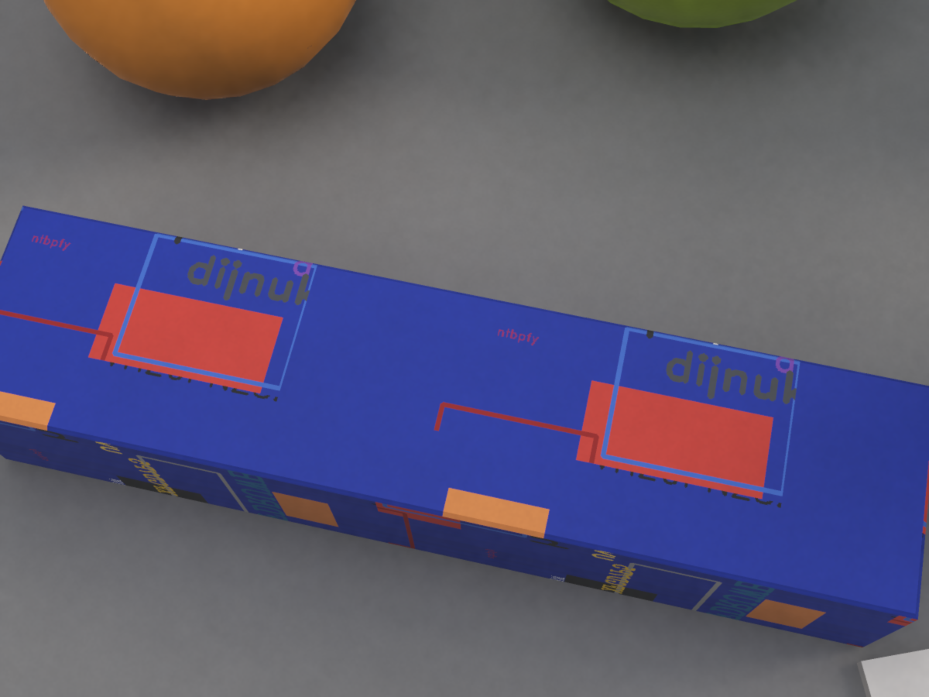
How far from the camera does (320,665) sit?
255mm

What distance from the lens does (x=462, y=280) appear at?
28.8 centimetres

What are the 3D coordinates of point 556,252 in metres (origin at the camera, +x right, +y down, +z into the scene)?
(0.022, -0.023, 0.290)

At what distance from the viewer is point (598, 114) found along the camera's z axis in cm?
30.4

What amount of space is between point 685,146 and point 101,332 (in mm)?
147

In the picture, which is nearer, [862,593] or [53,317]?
[862,593]

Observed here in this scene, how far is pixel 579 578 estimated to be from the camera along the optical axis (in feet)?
0.83

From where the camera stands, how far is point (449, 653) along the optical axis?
256mm

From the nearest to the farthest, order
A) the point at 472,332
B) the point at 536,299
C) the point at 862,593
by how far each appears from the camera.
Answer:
the point at 862,593, the point at 472,332, the point at 536,299

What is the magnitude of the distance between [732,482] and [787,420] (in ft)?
0.06

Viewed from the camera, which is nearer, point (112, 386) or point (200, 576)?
point (112, 386)

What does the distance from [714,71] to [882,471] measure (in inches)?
4.81

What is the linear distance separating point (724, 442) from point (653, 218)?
77 millimetres

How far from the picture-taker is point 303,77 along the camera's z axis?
0.31 m

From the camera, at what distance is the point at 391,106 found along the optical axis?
30.6 centimetres

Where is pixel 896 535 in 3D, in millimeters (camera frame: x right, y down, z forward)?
(80, 35, 227)

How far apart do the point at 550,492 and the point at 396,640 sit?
0.05 m

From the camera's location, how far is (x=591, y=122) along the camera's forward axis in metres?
0.30

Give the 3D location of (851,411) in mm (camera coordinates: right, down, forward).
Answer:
(75, 12, 236)

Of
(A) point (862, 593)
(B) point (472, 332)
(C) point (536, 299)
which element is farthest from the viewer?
(C) point (536, 299)

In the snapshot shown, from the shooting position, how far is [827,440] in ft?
0.77

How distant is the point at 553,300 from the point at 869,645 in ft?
0.34
